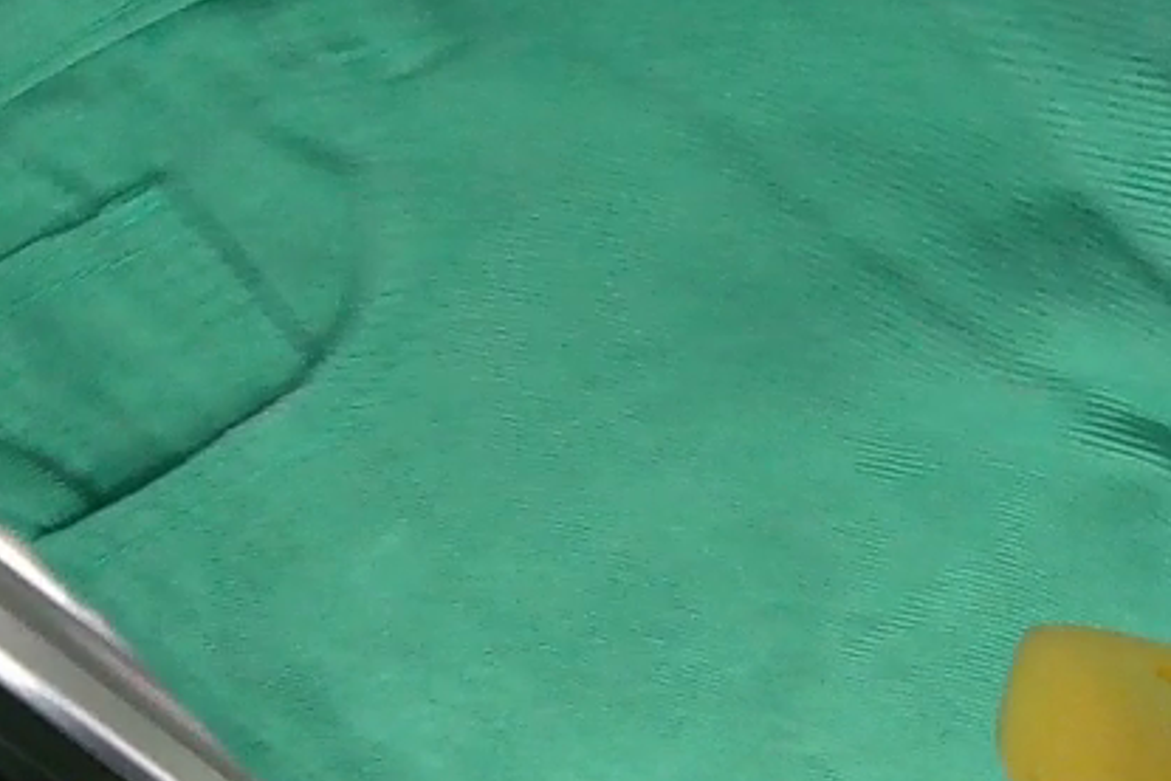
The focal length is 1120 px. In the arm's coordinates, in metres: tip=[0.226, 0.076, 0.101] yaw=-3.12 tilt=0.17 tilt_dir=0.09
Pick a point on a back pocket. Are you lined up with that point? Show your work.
Back pocket: pixel (105, 317)
Going straight down, the gripper lands at: (556, 256)
Gap right in the picture: about -0.076 m
Gap up in the picture: about -0.020 m
Picture right, in the arm's axes = (cos(yaw), sin(yaw)) = (cos(-3.12), sin(-3.12)) = (-1.000, -0.022)
Picture up, in the arm's axes = (-sin(yaw), cos(yaw)) = (0.022, -1.000)
Move = gap right * picture right + gap up * picture up = -0.076 * (-1.000, -0.022) + (-0.020) * (0.022, -1.000) = (0.076, 0.022) m
Target = tip + move = (0.226, 0.076) + (0.076, 0.022) = (0.302, 0.098) m
Distance to move = sqrt(0.076^2 + 0.022^2) = 0.079 m
Lined up (within 0.02 m)? 0.079 >= 0.02, so no
